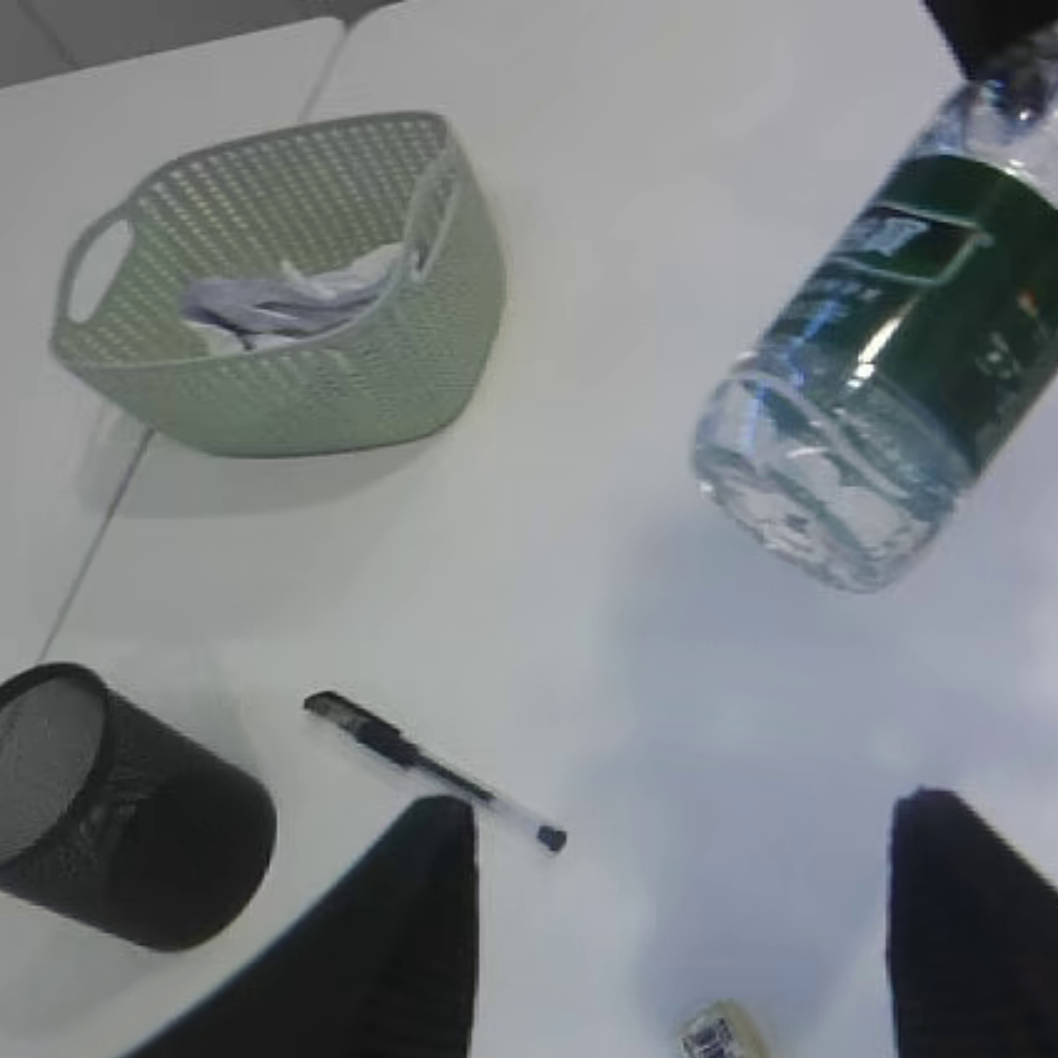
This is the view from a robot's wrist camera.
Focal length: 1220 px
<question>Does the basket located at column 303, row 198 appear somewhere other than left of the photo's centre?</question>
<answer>No.</answer>
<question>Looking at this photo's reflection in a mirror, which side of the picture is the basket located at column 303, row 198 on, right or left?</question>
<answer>Right.</answer>
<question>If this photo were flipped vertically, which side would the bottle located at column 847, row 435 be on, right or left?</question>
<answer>Right.</answer>
